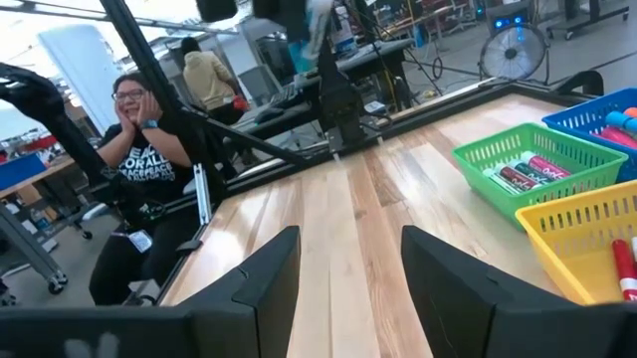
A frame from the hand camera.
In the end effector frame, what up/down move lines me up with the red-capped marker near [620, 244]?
3.5 in down.
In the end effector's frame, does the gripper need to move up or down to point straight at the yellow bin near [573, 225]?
Down.
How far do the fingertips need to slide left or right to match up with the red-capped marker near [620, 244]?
9.5 in right.
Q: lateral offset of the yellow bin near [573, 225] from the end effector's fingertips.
8.2 in right.
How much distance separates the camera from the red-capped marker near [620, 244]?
10.6 in.
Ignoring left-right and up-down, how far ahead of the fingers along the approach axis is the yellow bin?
6.0 in.
